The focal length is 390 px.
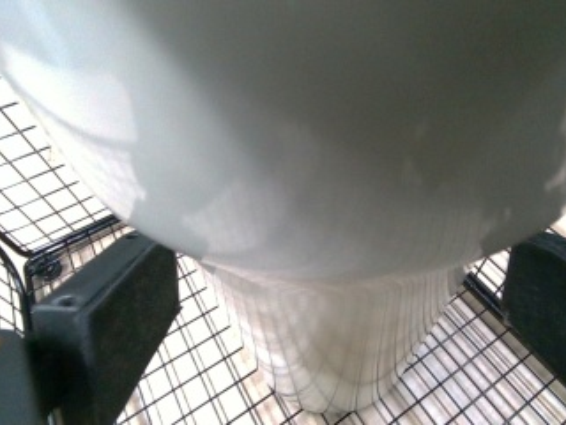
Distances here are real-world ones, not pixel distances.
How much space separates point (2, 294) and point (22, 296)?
0.054 ft

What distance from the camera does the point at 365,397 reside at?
5.91 inches

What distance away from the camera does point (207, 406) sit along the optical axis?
0.581 feet

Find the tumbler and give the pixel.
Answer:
(326, 177)

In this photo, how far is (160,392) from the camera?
18.3cm

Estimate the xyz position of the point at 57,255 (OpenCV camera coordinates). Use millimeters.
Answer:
(-134, 26, 235)

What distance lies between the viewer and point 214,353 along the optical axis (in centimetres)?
19.2

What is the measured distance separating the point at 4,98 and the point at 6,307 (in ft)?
0.738

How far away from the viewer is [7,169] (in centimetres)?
29.3

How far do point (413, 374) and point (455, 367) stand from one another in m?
0.021

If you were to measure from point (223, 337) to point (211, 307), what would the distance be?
19mm

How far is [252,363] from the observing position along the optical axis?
188 mm

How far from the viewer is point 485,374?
0.174 meters

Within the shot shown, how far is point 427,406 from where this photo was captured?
169 millimetres

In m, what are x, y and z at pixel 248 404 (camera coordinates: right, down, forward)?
(-0.015, 0.088, 0.176)
